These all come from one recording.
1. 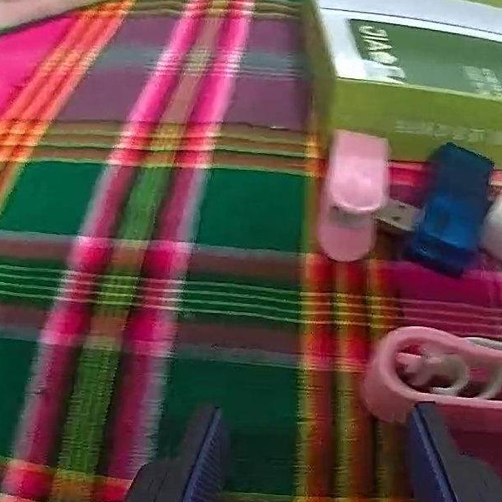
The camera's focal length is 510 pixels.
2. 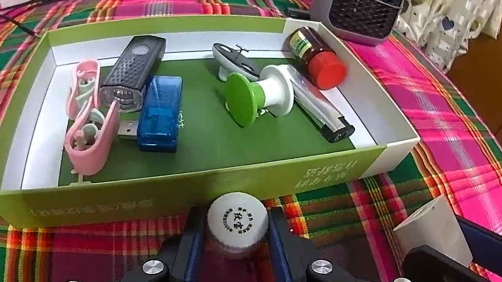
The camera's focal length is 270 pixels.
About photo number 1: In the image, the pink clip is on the right.
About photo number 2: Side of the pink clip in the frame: left.
